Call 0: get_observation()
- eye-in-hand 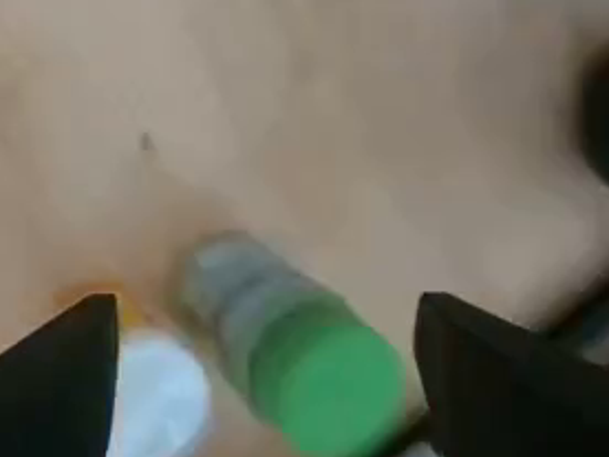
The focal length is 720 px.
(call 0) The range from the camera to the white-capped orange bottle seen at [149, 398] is 222 millimetres.
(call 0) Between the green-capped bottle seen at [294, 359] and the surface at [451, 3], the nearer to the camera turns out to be the green-capped bottle seen at [294, 359].
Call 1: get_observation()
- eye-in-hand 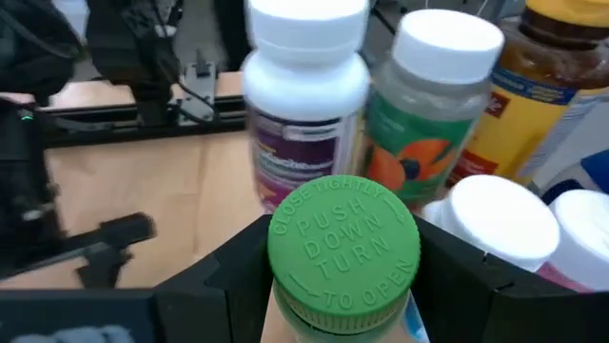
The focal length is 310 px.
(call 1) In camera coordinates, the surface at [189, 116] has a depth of 474 millimetres.
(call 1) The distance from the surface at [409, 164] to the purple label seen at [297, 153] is 68 millimetres.
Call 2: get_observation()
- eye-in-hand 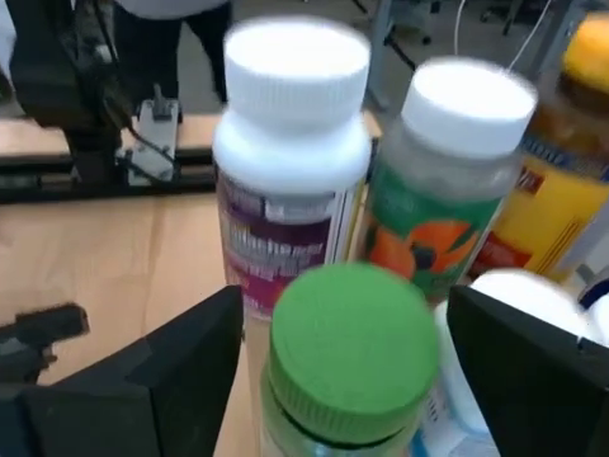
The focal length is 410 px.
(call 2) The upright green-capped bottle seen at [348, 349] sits 96 millimetres from the camera.
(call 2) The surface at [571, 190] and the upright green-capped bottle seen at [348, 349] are 141 millimetres apart.
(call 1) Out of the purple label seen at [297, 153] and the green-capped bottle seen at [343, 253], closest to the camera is the green-capped bottle.
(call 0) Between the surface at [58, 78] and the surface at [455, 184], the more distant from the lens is the surface at [455, 184].
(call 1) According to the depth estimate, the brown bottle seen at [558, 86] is 154 millimetres from the camera.
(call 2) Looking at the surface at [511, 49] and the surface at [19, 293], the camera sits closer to the surface at [19, 293].
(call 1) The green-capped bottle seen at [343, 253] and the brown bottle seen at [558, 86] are 154 millimetres apart.
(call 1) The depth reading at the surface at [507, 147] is 183 millimetres.
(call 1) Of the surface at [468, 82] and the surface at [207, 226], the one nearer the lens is the surface at [468, 82].
